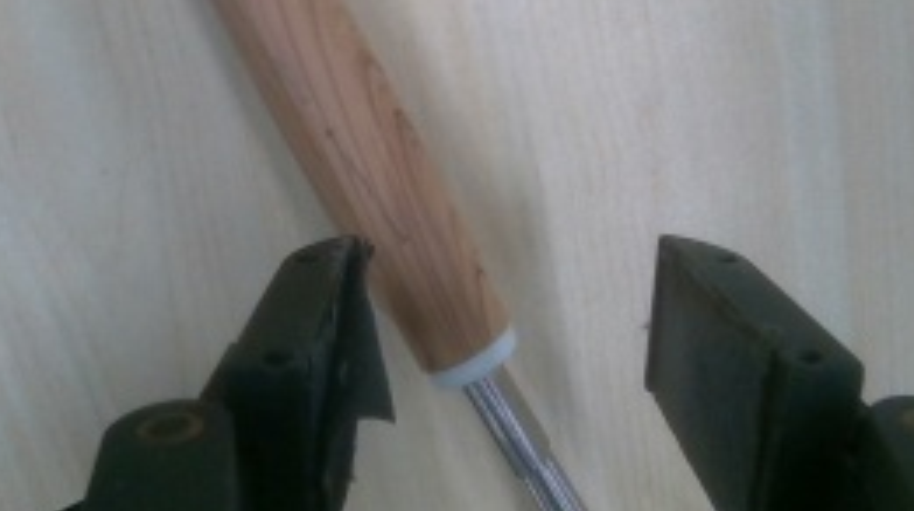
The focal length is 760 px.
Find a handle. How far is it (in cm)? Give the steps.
Location: (299, 40)
Edges: (278, 117), (375, 63)
Apparent size = sqrt((375 - 278)^2 + (117 - 63)^2) = 111 px
Actual size ≈ 1.9 cm
Depth = focal length * actual size / apparent size = 760 * 1.9 / 111 = 13.0 cm
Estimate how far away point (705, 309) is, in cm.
8.7
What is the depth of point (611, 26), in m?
0.138
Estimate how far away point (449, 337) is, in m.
0.128
